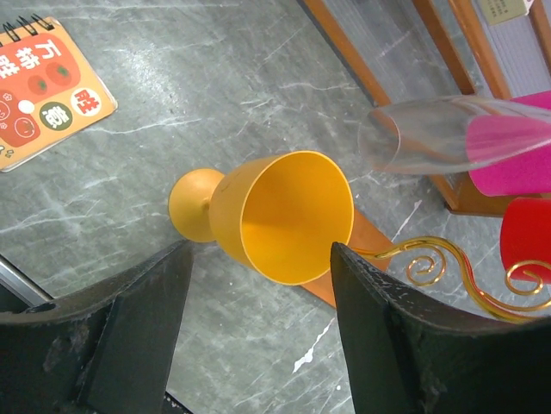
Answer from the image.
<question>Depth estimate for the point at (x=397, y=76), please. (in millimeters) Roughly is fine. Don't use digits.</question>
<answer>four hundred ninety millimetres</answer>
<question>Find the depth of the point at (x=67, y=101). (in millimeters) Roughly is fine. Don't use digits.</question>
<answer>two hundred sixty-eight millimetres</answer>
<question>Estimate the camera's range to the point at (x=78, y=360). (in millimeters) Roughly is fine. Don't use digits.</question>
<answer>sixty-eight millimetres</answer>
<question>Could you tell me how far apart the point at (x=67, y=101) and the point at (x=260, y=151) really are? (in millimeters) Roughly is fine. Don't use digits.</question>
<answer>one hundred eighty-six millimetres</answer>
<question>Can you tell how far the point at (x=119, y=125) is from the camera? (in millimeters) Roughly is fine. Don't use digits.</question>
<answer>two hundred ninety-seven millimetres</answer>
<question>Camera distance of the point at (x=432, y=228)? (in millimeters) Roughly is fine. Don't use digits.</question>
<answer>five hundred sixty-one millimetres</answer>
